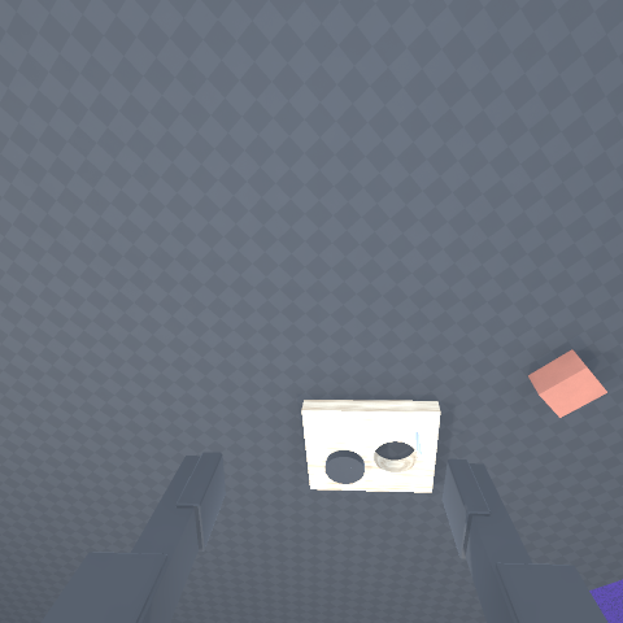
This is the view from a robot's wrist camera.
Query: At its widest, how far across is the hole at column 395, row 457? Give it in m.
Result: Around 0.05 m
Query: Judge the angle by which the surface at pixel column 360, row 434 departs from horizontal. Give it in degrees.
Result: Around 0°
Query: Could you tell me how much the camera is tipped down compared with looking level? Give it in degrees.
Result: Around 61°
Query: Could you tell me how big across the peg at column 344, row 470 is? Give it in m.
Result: Around 0.04 m
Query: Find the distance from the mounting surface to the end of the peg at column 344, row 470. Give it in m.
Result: Around 0.01 m
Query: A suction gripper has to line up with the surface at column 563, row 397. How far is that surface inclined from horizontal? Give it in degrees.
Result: Around 0°
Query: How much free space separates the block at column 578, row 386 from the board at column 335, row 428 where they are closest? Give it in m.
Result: Around 0.09 m
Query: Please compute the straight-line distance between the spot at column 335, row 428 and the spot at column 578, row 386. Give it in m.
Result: Around 0.24 m
